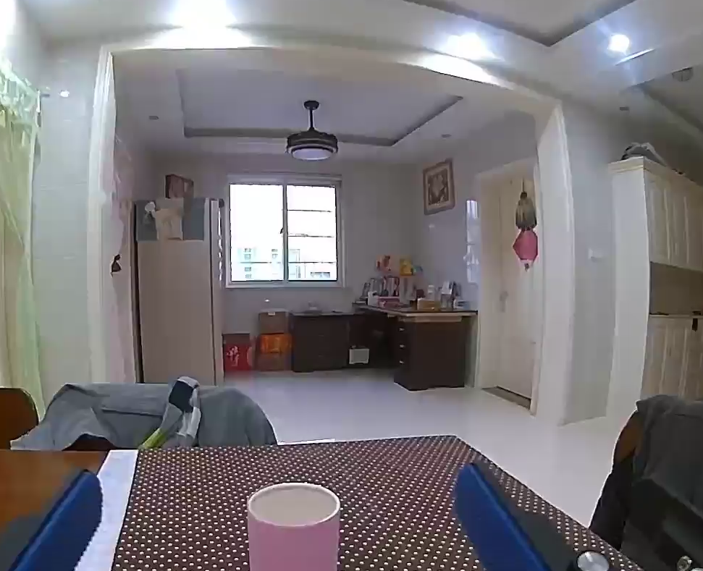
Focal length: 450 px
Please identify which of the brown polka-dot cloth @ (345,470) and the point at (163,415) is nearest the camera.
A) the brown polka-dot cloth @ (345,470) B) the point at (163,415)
A
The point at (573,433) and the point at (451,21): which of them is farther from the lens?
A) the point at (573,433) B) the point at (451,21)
A
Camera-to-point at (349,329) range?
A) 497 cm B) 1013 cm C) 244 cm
A
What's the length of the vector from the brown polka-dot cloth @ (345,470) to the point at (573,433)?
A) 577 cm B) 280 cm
B
